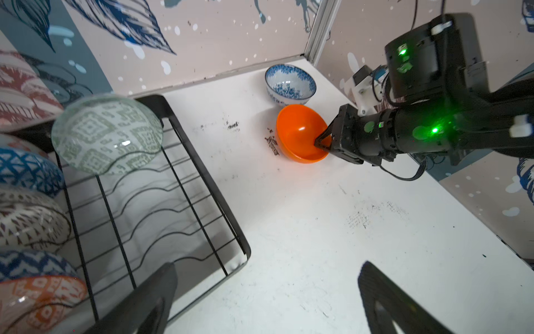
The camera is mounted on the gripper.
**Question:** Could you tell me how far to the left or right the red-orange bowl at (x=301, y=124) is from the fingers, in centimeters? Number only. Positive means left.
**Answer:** -7.4

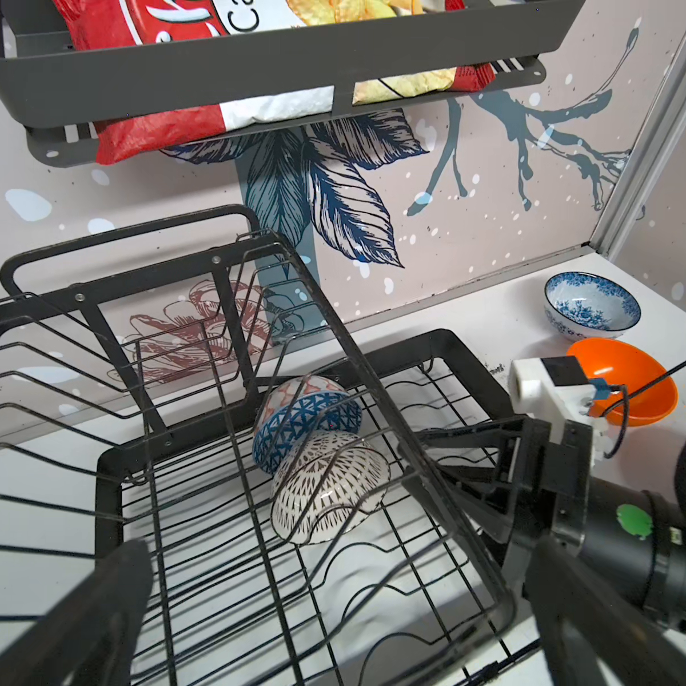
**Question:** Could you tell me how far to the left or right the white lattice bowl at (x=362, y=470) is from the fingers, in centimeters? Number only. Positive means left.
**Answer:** -2.4

